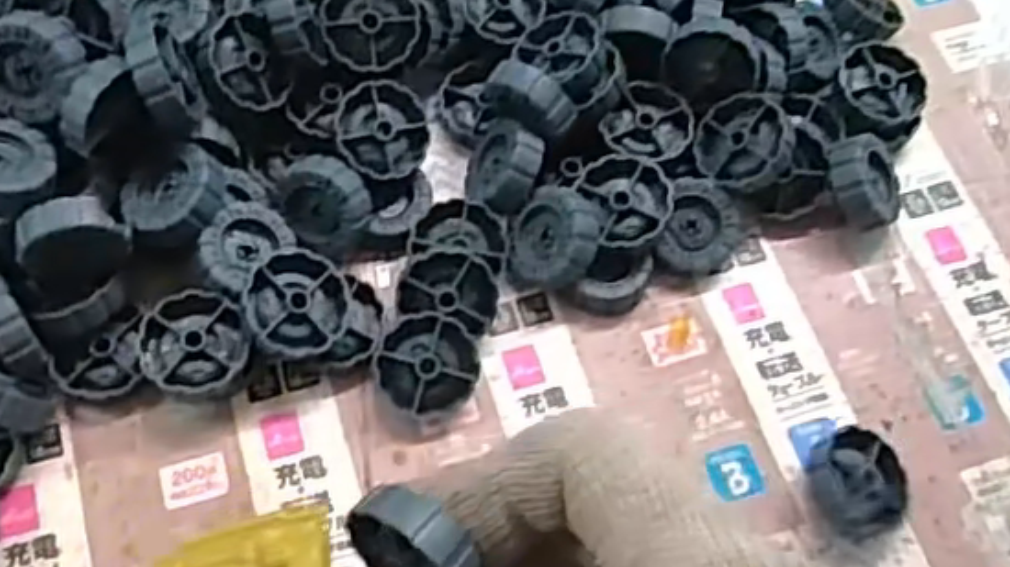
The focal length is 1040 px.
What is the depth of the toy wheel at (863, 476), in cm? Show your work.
Edge pixels: (856, 424), (856, 542)
Actual size ~ 4.3 cm
Size in pixels = 542 - 424 = 118 px
Distance from the camera = focal length * actual size / size in pixels = 1040 * 4.3 / 118 = 37.9 cm
